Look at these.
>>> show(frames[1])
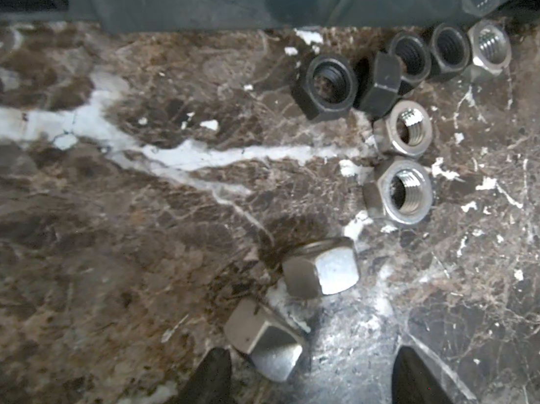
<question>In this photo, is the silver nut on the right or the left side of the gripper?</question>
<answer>Right.</answer>
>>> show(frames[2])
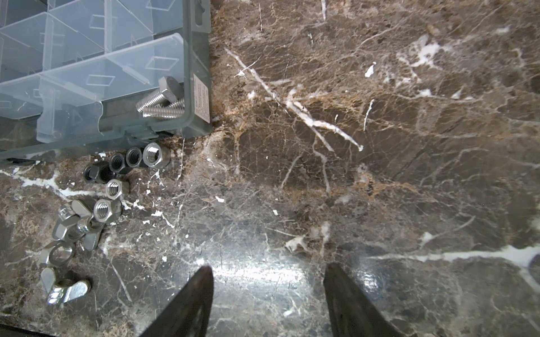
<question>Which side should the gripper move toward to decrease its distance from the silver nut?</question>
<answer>Left.</answer>
